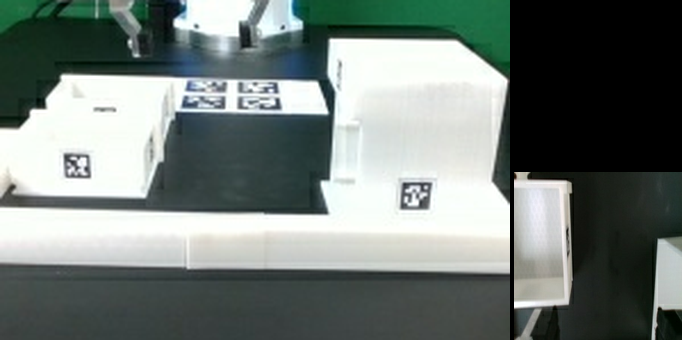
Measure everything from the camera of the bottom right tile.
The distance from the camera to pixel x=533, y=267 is 7 in.
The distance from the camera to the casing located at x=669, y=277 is 8 in.
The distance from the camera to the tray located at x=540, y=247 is 7 in.
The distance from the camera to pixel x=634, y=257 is 8 in.
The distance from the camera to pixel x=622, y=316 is 8 in.
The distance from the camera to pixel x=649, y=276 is 8 in.
